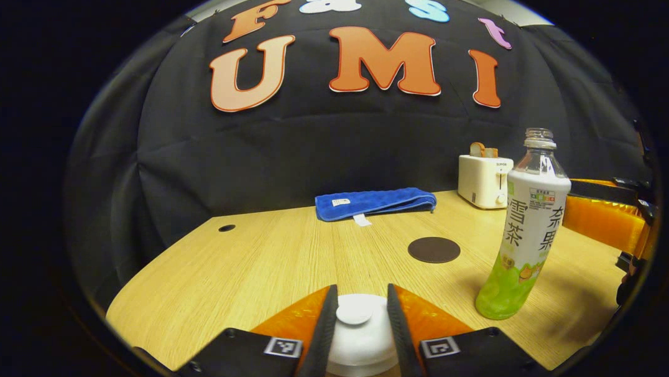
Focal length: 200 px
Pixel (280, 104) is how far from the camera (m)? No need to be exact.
Approx. 0.56 meters.
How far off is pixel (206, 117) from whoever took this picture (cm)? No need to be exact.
Approx. 53 centimeters.
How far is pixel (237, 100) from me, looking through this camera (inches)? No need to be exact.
Approx. 21 inches.
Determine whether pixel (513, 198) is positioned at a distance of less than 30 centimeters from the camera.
Yes.
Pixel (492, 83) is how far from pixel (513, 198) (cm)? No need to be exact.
Approx. 66 centimeters.
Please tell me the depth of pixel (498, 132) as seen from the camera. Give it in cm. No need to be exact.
Approx. 48 centimeters.
